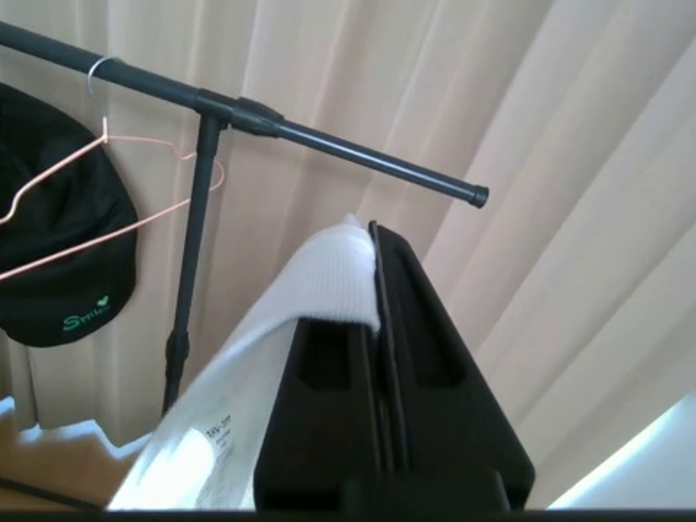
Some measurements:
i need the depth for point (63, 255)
around 0.721 metres

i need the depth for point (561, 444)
around 1.125 metres

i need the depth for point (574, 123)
around 0.687 metres

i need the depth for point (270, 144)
around 0.771 metres

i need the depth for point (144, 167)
around 0.831 metres

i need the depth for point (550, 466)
around 1.188 metres

